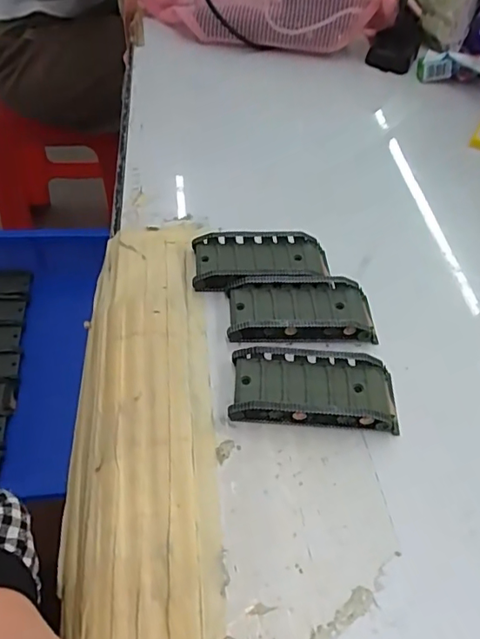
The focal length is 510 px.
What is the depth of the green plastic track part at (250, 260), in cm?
36.5
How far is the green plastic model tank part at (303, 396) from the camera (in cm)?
30.2
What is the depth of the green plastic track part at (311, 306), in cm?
33.9
